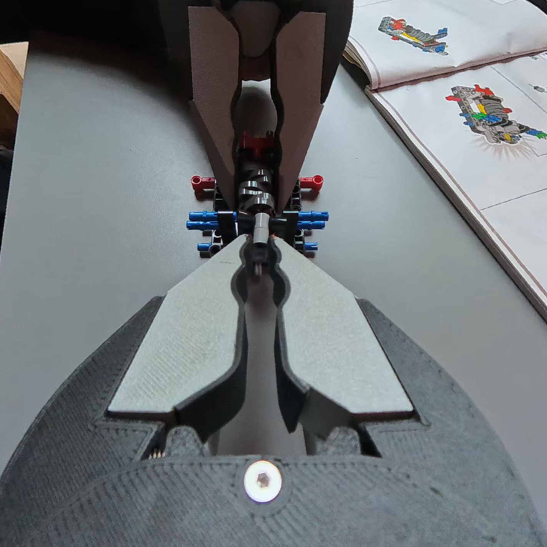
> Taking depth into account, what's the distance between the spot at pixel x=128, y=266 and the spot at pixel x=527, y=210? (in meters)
0.256 meters
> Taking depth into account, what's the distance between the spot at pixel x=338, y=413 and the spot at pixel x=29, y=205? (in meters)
0.232 meters
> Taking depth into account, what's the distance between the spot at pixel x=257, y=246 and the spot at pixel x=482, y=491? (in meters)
0.111 meters
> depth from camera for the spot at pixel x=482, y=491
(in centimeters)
5.5 centimeters
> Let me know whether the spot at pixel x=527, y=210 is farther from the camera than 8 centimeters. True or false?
true
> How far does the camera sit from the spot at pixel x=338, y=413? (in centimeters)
6.6 centimeters
